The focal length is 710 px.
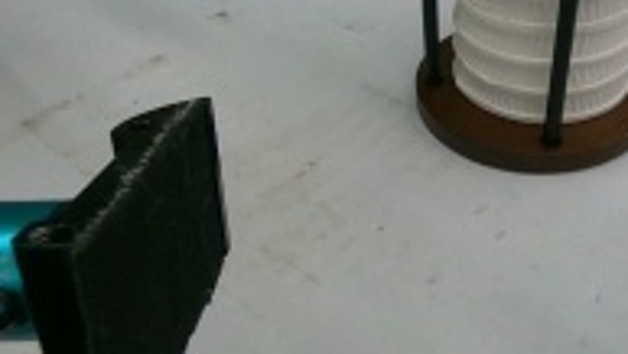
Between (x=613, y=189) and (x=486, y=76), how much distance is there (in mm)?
68

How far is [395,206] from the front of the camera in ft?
0.90

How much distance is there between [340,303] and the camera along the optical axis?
0.24 m

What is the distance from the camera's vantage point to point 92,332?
7.5 centimetres

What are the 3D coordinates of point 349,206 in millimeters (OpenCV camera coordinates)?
(15, 11, 276)

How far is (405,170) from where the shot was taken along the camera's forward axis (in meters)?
0.29

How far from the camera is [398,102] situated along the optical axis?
0.32 m

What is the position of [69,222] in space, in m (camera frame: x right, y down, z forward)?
(-0.025, 0.005, 0.077)

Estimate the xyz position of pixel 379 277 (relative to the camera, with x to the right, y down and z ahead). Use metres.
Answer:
(0.023, 0.035, 0.247)

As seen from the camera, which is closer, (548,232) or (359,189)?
(548,232)

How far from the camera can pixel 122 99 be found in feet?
1.16

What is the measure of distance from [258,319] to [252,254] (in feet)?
0.10

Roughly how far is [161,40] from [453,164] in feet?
0.61

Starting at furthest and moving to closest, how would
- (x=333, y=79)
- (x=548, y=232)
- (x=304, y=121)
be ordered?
(x=333, y=79) → (x=304, y=121) → (x=548, y=232)

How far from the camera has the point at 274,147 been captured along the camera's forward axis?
1.015ft

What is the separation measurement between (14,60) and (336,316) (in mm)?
249

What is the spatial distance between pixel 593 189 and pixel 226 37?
0.21 metres

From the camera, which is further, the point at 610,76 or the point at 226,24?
the point at 226,24

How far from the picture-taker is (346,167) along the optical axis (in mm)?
293

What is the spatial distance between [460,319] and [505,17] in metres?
0.11

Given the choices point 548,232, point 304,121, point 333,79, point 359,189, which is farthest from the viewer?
point 333,79

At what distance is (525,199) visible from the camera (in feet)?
0.87

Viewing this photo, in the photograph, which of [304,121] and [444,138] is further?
[304,121]
